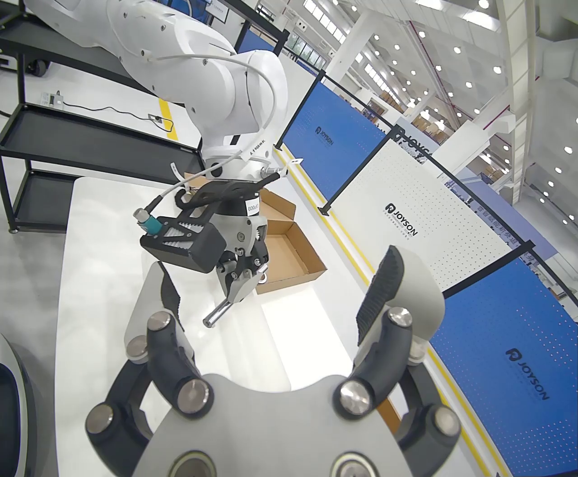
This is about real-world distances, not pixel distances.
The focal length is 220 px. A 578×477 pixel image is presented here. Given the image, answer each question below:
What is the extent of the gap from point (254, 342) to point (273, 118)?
423 millimetres

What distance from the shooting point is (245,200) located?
0.25 m

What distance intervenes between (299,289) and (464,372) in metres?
1.58

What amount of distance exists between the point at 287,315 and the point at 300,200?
1.55m

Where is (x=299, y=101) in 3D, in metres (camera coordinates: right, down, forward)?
(0.188, -1.487, 2.414)

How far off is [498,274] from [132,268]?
74.08 inches

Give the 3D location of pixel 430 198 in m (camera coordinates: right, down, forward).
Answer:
(1.064, -0.252, 1.542)

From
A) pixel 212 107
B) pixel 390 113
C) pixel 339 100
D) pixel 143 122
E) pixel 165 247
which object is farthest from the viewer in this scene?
pixel 390 113

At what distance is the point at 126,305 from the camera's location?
1.234 feet

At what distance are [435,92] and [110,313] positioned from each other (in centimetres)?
710.8

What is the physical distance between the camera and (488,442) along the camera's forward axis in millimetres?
1245

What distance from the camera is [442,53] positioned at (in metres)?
3.95

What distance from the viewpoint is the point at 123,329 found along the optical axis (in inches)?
13.81

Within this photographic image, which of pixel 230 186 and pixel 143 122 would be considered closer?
pixel 230 186

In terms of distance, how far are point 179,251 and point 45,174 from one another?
89.0cm

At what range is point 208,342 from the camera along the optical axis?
410 mm

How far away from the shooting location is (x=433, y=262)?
1.54 m

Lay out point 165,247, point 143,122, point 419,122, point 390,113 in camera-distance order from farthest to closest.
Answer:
1. point 419,122
2. point 390,113
3. point 143,122
4. point 165,247

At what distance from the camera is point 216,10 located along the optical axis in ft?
10.19

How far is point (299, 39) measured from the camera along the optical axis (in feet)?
17.32

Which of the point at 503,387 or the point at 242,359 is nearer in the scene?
the point at 242,359

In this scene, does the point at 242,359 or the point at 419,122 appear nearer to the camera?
the point at 242,359

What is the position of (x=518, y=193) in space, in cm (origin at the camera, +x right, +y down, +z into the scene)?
(491.4, -86.1, 419.9)
